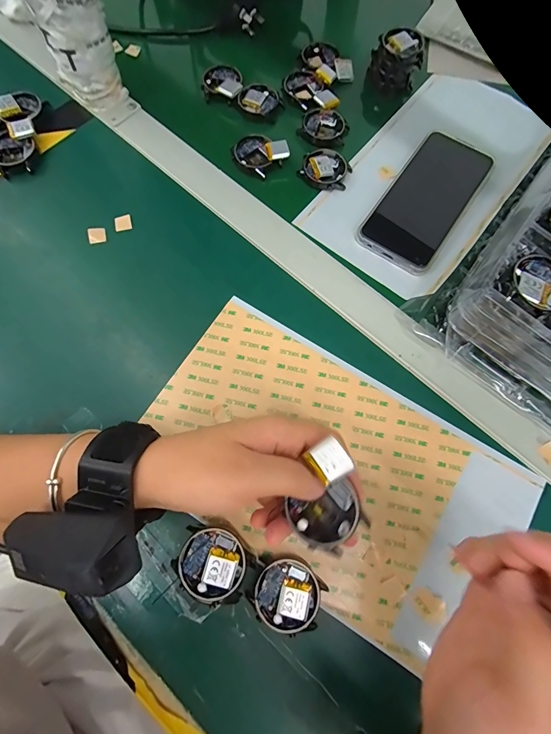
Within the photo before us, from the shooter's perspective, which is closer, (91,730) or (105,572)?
(105,572)

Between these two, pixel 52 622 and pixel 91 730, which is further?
pixel 52 622

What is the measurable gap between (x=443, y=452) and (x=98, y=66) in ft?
1.563

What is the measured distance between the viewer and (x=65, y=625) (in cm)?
33.2

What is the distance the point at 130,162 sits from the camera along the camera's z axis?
368mm

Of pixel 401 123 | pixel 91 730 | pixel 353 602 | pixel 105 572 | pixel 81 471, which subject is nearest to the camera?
pixel 105 572

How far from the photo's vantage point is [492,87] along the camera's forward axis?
40.3 cm

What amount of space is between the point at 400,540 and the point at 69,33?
19.95 inches

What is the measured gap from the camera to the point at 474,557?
18.7 cm

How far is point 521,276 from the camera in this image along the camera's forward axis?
25.0cm

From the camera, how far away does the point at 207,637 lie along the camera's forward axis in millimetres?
238

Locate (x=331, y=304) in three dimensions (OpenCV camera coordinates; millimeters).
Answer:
(52, -57, 314)

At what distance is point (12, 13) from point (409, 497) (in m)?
0.670

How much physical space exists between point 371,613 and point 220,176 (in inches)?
15.90

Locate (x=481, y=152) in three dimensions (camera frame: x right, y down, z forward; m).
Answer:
(0.217, -0.226, 0.361)

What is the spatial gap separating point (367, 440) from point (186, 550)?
0.158 meters

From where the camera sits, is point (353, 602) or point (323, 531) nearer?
point (323, 531)

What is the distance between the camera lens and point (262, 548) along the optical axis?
0.255 meters

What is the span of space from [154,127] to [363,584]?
0.470 meters

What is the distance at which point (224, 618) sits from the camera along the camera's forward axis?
242 mm

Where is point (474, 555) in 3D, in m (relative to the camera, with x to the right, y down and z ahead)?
(0.109, 0.103, 0.188)

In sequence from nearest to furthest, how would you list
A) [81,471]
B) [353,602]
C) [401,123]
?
1. [81,471]
2. [353,602]
3. [401,123]

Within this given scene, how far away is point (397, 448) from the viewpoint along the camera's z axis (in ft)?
0.912
